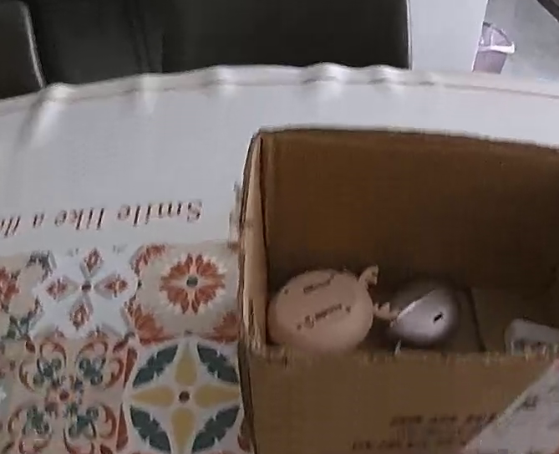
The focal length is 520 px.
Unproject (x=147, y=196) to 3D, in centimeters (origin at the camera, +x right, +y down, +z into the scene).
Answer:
(-12.6, -3.2, 48.2)

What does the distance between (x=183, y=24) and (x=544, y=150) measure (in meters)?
0.633

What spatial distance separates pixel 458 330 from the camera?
1.171 ft

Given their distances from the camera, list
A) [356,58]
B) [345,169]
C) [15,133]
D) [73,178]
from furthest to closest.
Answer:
[356,58]
[15,133]
[73,178]
[345,169]

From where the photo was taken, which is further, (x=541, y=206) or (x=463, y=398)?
(x=541, y=206)

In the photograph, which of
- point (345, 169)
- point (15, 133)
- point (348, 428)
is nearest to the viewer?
point (348, 428)

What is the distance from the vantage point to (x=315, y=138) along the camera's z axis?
0.294 meters

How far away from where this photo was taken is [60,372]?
35.4cm

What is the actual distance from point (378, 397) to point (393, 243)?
0.518ft

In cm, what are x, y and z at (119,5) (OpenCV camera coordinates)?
(-49.4, -71.9, 147.0)

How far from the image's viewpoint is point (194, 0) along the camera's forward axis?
0.751m

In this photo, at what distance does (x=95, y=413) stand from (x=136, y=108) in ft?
1.251

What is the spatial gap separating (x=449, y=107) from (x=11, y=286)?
51.3cm

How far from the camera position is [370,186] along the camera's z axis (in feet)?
1.041

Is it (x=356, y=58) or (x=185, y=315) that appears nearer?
(x=185, y=315)

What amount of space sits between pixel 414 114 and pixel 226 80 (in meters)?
0.229

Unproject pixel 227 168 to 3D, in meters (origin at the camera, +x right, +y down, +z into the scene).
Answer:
(-0.051, -0.059, 0.507)

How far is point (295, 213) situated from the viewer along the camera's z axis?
334 millimetres

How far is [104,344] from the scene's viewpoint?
0.371 metres

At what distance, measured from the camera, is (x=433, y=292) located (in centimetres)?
35.2

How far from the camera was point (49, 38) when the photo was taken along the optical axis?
1517mm

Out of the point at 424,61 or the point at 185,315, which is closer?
the point at 185,315

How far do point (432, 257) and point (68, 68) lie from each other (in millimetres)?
1608
